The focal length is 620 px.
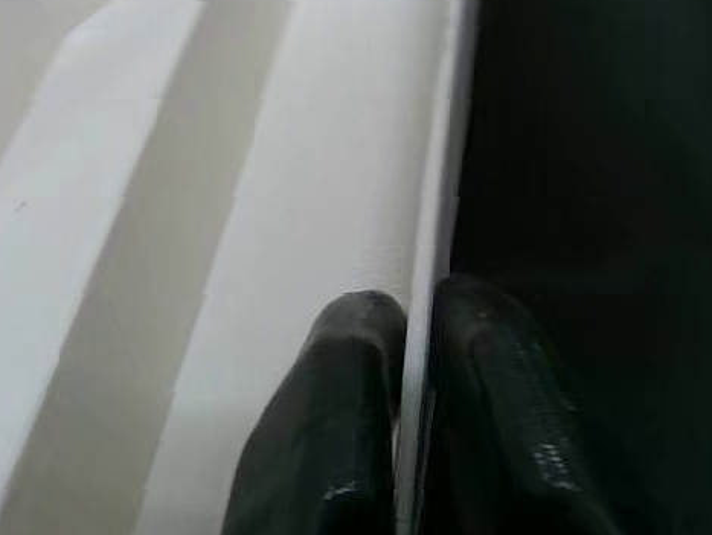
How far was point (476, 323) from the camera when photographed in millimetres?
73

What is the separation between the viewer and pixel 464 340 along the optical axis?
0.237 ft

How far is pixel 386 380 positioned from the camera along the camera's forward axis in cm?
6.8

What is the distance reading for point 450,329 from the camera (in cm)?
7.5

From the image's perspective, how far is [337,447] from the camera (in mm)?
60

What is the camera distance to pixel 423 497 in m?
0.082

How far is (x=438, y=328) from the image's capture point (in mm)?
78

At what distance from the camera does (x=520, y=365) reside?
6.9cm
